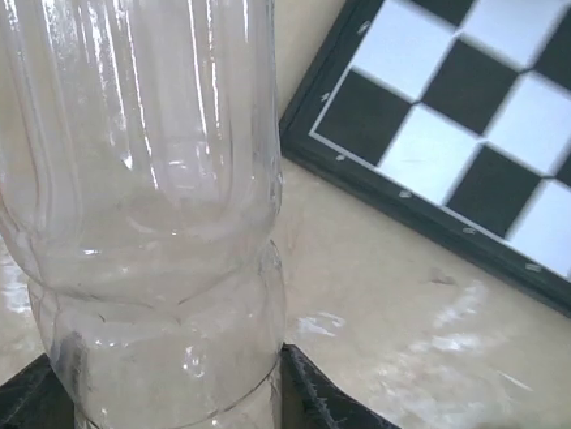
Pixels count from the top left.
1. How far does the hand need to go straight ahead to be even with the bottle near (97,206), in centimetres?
0.6
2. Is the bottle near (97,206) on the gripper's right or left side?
left
